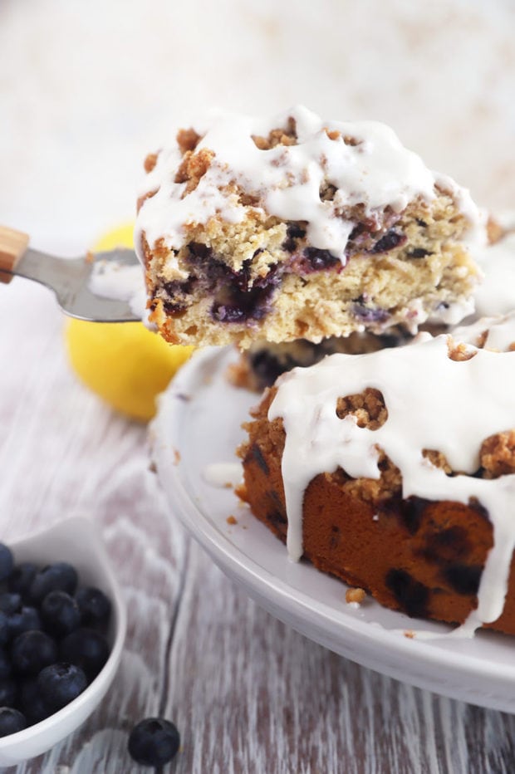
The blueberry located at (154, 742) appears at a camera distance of 34.0 cm.
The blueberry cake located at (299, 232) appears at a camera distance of 35.5 cm.
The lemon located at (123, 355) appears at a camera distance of 47.6 cm.
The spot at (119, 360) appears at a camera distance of 47.7 cm.
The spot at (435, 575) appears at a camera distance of 31.2 cm.
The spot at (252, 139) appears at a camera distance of 36.7 cm.
